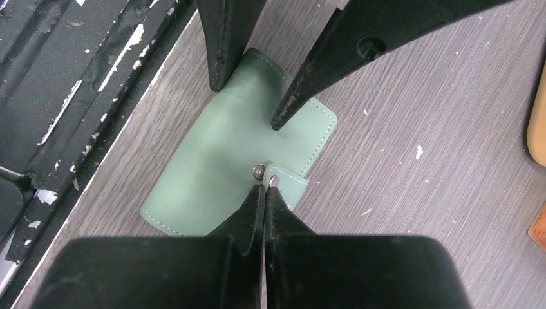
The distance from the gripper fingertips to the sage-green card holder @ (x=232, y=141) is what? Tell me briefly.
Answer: About 1.2 inches.
